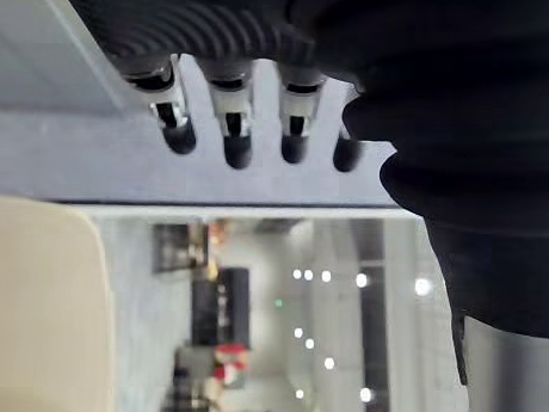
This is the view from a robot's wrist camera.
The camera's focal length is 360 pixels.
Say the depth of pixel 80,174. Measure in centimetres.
Its depth is about 43.8 cm.
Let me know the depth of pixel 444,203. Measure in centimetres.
Pixel 444,203 sits about 5.9 cm away.
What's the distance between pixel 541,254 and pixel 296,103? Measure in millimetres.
Straight line: 100 mm.
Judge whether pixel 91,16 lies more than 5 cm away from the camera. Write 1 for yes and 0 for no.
1
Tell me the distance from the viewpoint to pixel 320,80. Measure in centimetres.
Its depth is about 12.5 cm.
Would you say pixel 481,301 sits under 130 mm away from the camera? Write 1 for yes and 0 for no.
1
